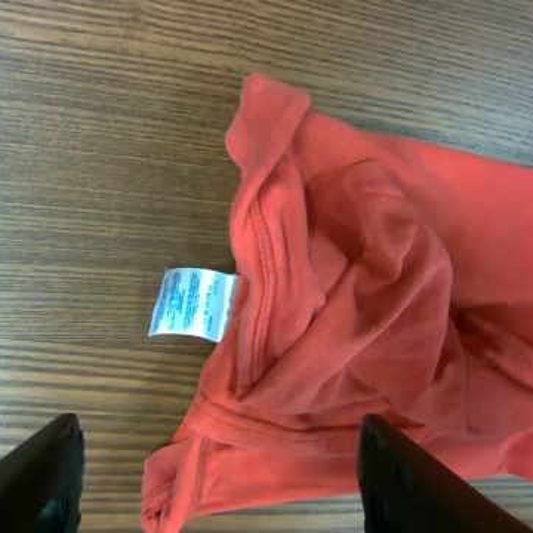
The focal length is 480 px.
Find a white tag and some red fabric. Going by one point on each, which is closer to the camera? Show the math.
White tag: at (199, 290), depth ≈ 21.8 cm
Red fabric: at (465, 298), depth ≈ 24.6 cm
Compare the depths: 21.8 < 24.6
Answer: white tag
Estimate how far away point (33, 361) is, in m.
0.22
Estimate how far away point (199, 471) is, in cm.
23.6
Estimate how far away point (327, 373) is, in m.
0.21
